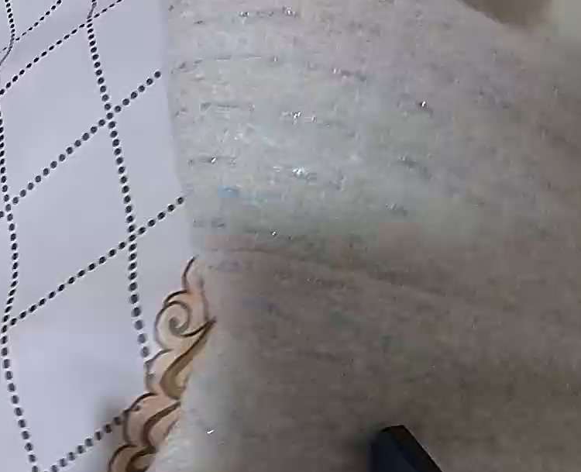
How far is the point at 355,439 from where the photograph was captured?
0.117m

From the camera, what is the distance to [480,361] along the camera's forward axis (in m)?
0.122

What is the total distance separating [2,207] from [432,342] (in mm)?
181

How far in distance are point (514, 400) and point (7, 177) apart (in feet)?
0.716

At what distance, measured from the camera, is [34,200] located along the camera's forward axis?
0.182 m

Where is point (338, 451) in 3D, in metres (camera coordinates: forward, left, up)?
(0.116, -0.015, -0.055)

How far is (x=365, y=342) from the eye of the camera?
121 millimetres

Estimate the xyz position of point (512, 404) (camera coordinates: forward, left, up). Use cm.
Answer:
(12.1, -6.6, -4.4)

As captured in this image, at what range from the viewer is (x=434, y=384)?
0.395 ft

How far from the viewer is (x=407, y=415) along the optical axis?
119 mm

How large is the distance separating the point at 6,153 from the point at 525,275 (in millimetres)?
217

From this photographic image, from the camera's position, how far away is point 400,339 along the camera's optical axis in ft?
0.397

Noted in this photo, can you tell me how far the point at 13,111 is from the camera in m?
0.203

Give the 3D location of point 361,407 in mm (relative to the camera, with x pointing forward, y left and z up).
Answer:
(119, -20, -43)

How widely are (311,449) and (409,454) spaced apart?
0.029 m

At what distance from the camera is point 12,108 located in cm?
20.4
